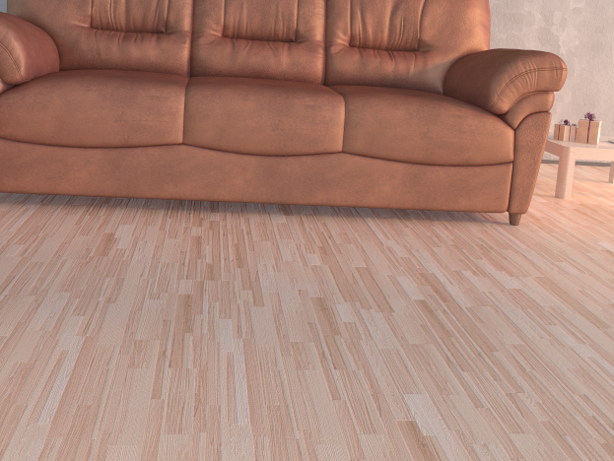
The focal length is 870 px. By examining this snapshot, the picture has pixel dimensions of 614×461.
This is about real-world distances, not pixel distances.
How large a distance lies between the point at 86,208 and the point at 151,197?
0.76 ft

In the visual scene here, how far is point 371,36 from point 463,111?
2.55ft

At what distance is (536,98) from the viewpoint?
123 inches

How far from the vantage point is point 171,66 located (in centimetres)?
354

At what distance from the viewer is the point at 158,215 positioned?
306 cm

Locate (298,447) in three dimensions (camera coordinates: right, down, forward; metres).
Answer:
(-0.01, 0.36, 1.46)

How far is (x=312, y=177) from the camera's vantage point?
311 cm

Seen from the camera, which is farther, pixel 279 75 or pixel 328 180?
pixel 279 75

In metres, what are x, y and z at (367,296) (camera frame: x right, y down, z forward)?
(0.16, 0.17, 2.28)

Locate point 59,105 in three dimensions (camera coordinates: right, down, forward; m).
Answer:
(-0.83, -0.42, 2.94)

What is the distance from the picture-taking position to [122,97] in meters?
2.97

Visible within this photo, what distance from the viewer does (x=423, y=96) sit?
3.24 m

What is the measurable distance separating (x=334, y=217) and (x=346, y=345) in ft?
4.30

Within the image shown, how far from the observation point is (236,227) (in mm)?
2957

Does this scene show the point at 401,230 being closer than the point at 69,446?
No

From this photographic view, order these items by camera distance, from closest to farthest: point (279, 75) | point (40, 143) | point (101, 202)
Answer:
1. point (40, 143)
2. point (101, 202)
3. point (279, 75)

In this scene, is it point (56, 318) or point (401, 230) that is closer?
point (56, 318)

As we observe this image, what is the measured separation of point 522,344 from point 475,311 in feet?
0.75

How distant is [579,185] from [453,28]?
1.12 m

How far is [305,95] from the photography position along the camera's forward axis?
10.1 feet

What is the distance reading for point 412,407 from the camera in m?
1.64

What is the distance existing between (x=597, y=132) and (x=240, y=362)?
8.97 feet

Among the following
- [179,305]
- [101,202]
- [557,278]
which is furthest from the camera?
[101,202]
